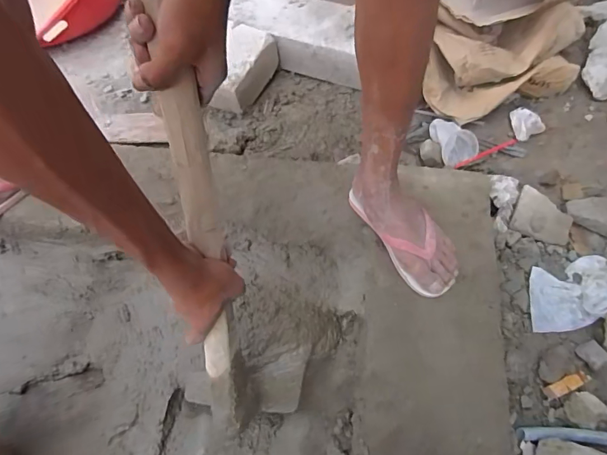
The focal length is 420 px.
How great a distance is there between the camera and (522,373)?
1.982 ft

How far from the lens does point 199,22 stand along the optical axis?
333 mm

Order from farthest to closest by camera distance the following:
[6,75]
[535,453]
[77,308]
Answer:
1. [77,308]
2. [535,453]
3. [6,75]

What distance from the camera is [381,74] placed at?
1.624 feet

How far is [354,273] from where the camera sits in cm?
67.1

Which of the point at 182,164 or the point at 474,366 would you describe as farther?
the point at 474,366

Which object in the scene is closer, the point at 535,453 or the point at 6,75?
the point at 6,75

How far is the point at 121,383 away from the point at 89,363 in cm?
9.5

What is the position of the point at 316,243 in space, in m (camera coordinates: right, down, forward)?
(0.024, 0.028, 0.701)

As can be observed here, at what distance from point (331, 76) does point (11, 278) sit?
2.620 ft

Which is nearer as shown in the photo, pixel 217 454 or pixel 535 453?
pixel 535 453

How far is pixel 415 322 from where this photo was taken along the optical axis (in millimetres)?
613

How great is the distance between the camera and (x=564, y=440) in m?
0.531

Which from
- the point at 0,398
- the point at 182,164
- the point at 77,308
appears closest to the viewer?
the point at 182,164

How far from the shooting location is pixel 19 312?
78.9 cm

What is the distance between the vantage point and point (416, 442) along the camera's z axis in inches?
20.66

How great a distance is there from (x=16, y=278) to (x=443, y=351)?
0.772m

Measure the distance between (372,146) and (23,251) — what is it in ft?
2.273

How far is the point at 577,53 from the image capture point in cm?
101.9

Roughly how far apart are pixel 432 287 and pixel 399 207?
0.434 ft

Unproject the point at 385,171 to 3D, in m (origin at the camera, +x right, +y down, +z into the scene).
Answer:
(0.123, -0.083, 0.617)

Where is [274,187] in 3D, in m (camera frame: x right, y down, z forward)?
(-0.051, -0.074, 0.783)

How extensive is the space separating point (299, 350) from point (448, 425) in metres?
0.238
